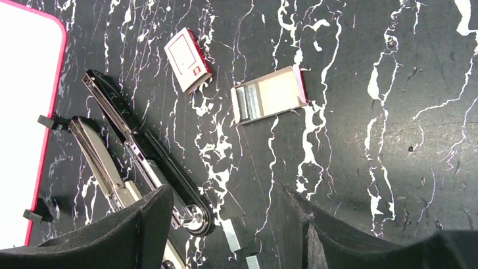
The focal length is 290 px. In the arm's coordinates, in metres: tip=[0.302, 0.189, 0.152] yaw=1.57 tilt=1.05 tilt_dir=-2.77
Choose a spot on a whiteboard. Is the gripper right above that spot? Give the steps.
Whiteboard: at (12, 36)
Spot straight below the gripper: (308, 185)
Gap right in the picture ~ -0.377 m
Gap up in the picture ~ 0.206 m
Picture right, in the arm's axes = (cos(yaw), sin(yaw)) = (cos(1.57), sin(1.57)) = (0.001, 1.000)
Picture up, in the arm's axes = (-sin(yaw), cos(yaw)) = (-1.000, 0.001)
Move = gap right * picture right + gap up * picture up = -0.377 * (0.001, 1.000) + 0.206 * (-1.000, 0.001) = (-0.206, -0.377) m
Target = tip + move = (0.302, 0.189) + (-0.206, -0.377) = (0.096, -0.188) m
Length of the move = sqrt((-0.206)**2 + (-0.377)**2) = 0.430 m
Lined up (within 0.02 m)? 0.430 >= 0.02, so no
